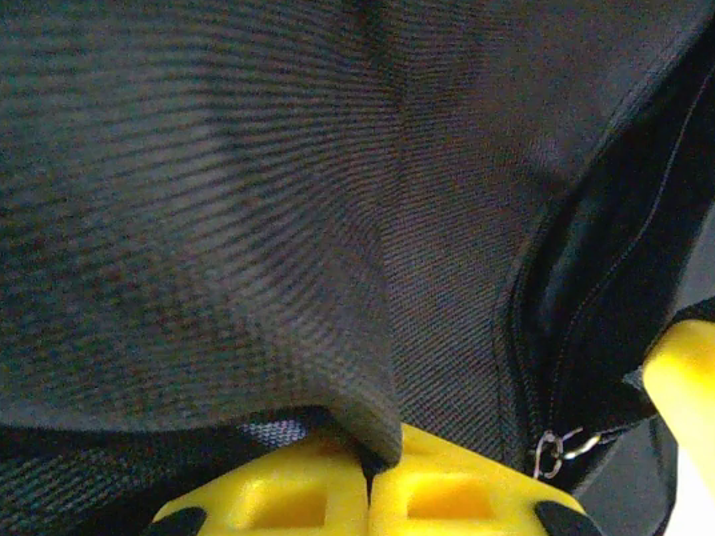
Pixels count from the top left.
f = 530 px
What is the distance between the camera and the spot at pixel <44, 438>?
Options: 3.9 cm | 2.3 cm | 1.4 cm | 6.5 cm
6.5 cm
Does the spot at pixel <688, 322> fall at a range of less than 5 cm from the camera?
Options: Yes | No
No
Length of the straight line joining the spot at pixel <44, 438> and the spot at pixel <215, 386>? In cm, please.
2.4 cm
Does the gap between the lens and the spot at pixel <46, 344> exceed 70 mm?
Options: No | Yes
No
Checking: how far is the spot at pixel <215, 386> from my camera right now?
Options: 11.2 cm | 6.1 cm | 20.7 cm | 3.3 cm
6.1 cm
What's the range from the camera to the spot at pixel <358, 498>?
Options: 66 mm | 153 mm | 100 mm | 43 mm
66 mm
